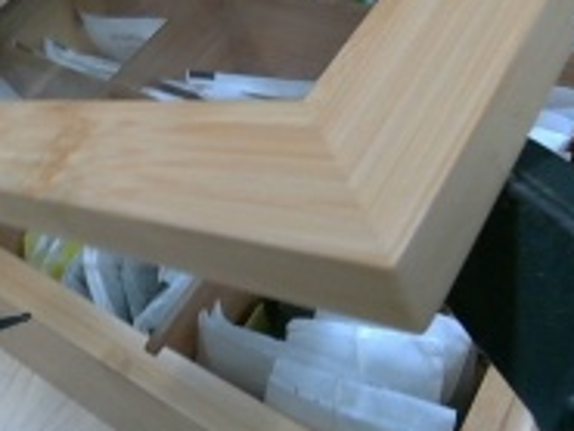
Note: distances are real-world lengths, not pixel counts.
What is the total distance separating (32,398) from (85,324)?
3.41 inches

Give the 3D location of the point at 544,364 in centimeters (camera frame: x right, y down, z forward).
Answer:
(2.7, 1.6, 8.0)

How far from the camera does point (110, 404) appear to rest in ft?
0.662

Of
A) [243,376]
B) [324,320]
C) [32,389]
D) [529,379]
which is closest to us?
[529,379]

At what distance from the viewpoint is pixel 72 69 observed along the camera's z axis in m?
0.229

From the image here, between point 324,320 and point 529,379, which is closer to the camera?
point 529,379

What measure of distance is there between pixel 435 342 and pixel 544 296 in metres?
0.108

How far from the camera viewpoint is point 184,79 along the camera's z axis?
0.823 feet

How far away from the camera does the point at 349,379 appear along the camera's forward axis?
16.2cm

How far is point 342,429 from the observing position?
6.03 inches

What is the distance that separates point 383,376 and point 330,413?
3.1cm

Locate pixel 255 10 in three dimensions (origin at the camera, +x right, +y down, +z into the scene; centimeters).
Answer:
(-1.2, -7.9, 25.9)

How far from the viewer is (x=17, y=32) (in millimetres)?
259

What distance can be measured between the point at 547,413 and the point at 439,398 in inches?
4.16

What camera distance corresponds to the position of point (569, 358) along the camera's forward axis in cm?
7.6

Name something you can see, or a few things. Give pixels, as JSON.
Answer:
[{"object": "lid", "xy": [308, 141]}]

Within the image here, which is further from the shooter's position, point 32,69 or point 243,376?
point 32,69

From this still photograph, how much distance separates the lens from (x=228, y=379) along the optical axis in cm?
16.8
